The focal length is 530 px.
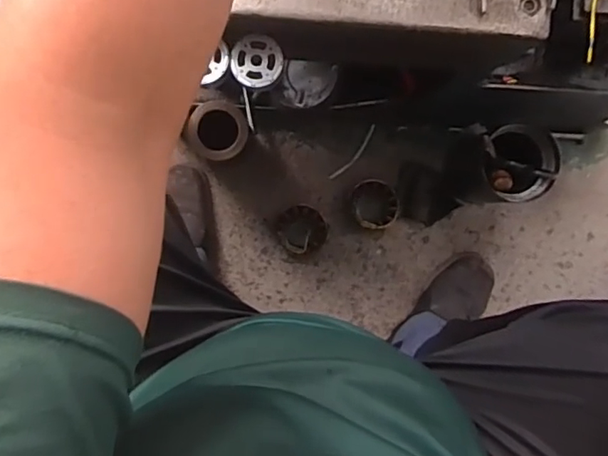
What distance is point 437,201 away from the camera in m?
0.93

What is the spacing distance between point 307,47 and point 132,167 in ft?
2.24

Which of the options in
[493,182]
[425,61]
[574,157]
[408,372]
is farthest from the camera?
[574,157]

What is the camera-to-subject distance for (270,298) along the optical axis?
0.93m

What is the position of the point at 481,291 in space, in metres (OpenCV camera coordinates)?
(0.307, 0.110, 0.917)

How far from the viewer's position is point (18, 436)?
0.19 metres

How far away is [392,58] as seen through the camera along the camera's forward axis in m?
0.86

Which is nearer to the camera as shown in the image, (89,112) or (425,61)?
(89,112)

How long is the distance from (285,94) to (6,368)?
0.76 meters

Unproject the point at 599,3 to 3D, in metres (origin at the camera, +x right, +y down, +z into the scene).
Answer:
(0.330, -0.251, 0.595)

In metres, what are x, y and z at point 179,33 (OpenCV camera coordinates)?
(-0.053, -0.082, 0.223)

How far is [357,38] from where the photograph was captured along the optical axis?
2.749ft

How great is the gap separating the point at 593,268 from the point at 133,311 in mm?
965

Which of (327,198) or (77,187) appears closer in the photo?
(77,187)

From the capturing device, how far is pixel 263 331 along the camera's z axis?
0.51 metres

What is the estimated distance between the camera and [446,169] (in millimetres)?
948

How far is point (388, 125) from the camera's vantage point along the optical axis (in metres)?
0.92

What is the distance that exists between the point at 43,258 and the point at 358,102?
29.97 inches

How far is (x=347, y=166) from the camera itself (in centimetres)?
92.7

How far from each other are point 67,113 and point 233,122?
1.953 feet

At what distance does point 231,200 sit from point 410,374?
1.756 feet

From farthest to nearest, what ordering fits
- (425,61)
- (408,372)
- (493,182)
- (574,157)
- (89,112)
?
1. (574,157)
2. (425,61)
3. (493,182)
4. (408,372)
5. (89,112)

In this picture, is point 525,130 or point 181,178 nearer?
point 525,130
